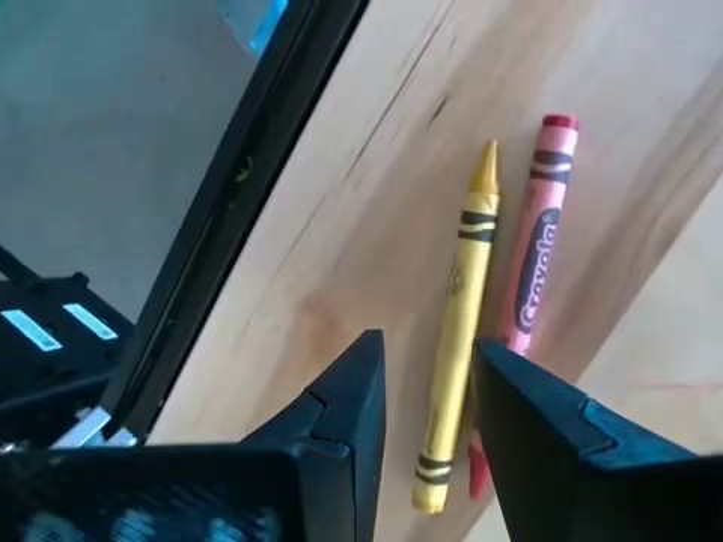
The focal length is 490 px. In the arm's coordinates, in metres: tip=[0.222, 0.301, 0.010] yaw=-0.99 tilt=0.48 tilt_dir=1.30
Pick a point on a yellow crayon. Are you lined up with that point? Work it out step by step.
Yellow crayon: pixel (460, 325)
Spot straight below the gripper: (455, 345)
Error right in the image ≈ 0.002 m
Error up in the image ≈ 0.005 m
Image right, in the arm's axes = (cos(yaw), sin(yaw)) = (cos(-0.99), sin(-0.99)) = (0.549, -0.836)
Image up, in the arm's axes = (-sin(yaw), cos(yaw)) = (0.836, 0.549)
Move = error right × image right + error up × image up = 0.002 × (0.549, -0.836) + 0.005 × (0.836, 0.549) = (0.005, 0.001) m
New position = tip + move = (0.222, 0.301) + (0.005, 0.001) = (0.227, 0.302) m
Length of the move = √(0.005² + 0.001²) = 0.005 m
Lined up (within 0.02 m)? 0.005 < 0.02, so yes
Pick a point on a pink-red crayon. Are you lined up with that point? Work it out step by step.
Pink-red crayon: pixel (541, 240)
Spot straight below the gripper: (455, 345)
Error right in the image ≈ 0.021 m
Error up in the image ≈ 0.026 m
Image right, in the arm's axes = (cos(yaw), sin(yaw)) = (cos(-0.99), sin(-0.99)) = (0.549, -0.836)
Image up, in the arm's axes = (-sin(yaw), cos(yaw)) = (0.836, 0.549)
Move = error right × image right + error up × image up = 0.021 × (0.549, -0.836) + 0.026 × (0.836, 0.549) = (0.033, -0.003) m
New position = tip + move = (0.222, 0.301) + (0.033, -0.003) = (0.255, 0.298) m
Length of the move = √(0.033² + (-0.003)²) = 0.033 m
Lined up (within 0.02 m)? 0.033 ≥ 0.02, so no
